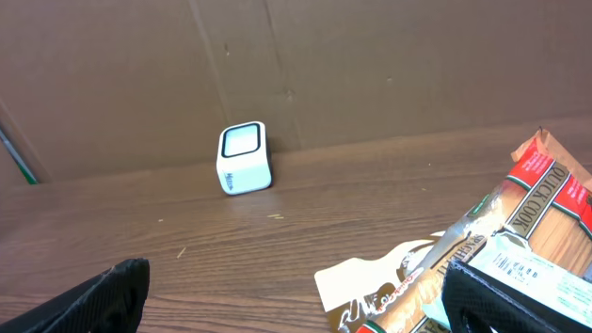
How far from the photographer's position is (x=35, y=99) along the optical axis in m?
0.762

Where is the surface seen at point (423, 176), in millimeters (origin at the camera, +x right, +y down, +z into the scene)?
(190, 15, 458)

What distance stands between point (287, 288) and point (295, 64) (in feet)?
1.348

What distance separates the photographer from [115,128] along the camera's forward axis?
2.464 ft

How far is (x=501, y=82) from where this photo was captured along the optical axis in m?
0.522

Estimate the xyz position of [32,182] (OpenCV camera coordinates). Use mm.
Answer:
(-815, 51, 929)

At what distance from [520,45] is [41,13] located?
3.048 feet

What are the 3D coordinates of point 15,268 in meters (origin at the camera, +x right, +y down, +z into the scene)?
(-0.452, 0.165, 0.486)

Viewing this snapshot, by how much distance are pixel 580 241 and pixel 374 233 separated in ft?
0.614

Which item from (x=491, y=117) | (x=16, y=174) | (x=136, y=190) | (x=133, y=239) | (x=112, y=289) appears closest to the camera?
(x=112, y=289)

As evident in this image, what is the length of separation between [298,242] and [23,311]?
0.366m

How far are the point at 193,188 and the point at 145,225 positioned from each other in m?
0.116

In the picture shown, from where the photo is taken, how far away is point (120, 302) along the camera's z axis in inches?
3.17

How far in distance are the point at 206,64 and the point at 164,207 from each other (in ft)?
0.968

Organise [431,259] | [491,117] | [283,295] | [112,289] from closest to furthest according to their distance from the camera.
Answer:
[112,289] → [431,259] → [283,295] → [491,117]

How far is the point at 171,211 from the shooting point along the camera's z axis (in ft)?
1.766

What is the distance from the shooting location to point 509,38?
488 mm

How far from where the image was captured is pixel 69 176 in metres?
0.877

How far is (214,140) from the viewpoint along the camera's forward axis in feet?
2.306

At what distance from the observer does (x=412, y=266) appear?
0.916ft

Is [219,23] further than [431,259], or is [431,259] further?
[219,23]

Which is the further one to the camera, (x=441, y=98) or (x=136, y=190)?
(x=136, y=190)

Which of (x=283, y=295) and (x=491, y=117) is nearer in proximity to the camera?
(x=283, y=295)
